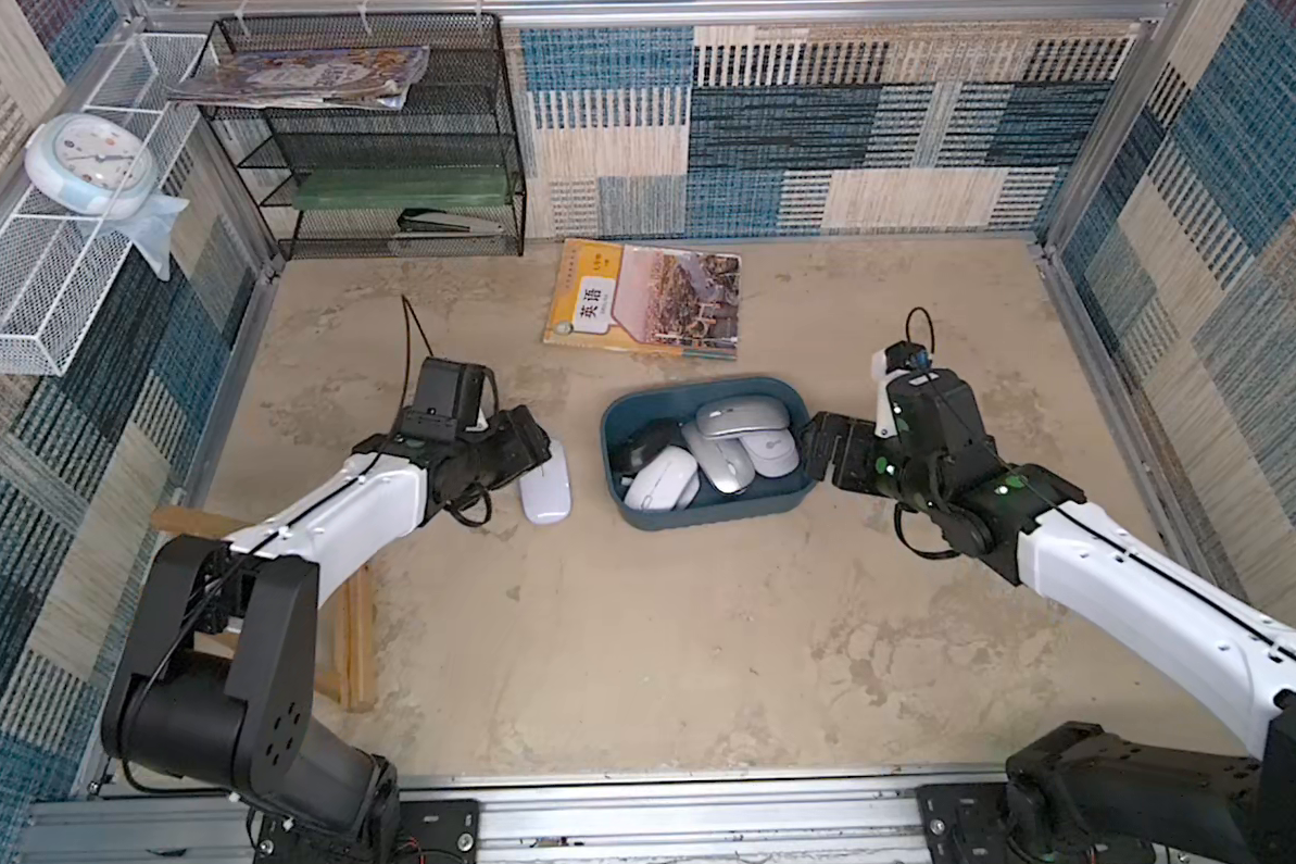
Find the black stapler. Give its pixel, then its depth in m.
(413, 220), 1.112 m
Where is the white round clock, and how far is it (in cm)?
(82, 163), 76.1 cm
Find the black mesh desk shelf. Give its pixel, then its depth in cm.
(337, 130), 109.4 cm
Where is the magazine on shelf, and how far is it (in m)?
(378, 76), 0.887 m
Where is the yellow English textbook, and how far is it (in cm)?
(666, 300), 114.5 cm
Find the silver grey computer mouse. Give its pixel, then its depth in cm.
(729, 417), 98.7 cm
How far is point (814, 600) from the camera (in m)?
0.894
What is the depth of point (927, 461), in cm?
64.5
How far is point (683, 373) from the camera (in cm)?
108.0
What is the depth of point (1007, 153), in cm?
115.6
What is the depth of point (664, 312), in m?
1.127
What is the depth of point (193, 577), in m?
0.465
